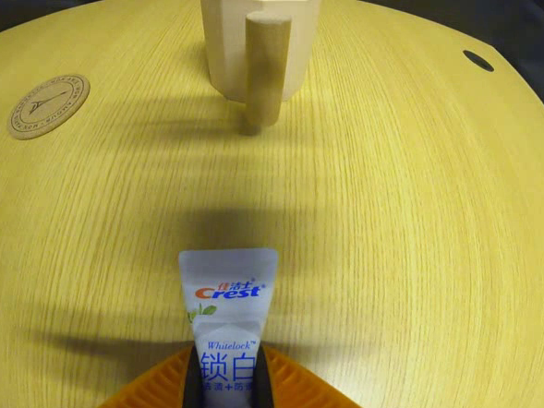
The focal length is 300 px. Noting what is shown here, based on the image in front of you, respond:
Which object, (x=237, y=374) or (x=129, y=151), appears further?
(x=129, y=151)

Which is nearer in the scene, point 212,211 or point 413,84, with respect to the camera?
point 212,211

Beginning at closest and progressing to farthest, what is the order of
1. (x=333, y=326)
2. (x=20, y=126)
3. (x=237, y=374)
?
(x=237, y=374)
(x=333, y=326)
(x=20, y=126)

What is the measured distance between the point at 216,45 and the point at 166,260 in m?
0.162

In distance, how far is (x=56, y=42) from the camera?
10.56 inches

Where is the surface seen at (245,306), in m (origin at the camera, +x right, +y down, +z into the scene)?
(-0.010, 0.048, 0.117)

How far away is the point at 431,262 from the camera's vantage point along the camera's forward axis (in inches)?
6.60

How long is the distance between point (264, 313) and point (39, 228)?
0.160 metres

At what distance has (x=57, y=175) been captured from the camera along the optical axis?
6.82 inches

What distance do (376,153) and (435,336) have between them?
14.4cm

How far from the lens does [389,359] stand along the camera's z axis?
139 mm

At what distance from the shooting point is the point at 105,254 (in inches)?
5.98

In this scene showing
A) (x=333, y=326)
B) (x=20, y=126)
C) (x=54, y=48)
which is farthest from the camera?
(x=54, y=48)

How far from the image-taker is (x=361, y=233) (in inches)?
6.79

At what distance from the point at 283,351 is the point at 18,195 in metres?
0.219

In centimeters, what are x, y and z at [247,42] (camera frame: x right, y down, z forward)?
(-0.8, -9.1, 12.8)

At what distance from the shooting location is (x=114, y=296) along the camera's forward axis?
141mm

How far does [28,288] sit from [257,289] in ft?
0.487

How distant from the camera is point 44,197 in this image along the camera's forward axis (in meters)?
0.165

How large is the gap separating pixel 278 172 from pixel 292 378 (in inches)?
5.29

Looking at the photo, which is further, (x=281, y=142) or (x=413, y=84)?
(x=413, y=84)

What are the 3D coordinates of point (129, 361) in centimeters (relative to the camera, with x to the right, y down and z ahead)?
(-7.4, 9.7, 12.5)

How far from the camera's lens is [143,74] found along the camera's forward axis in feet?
0.751
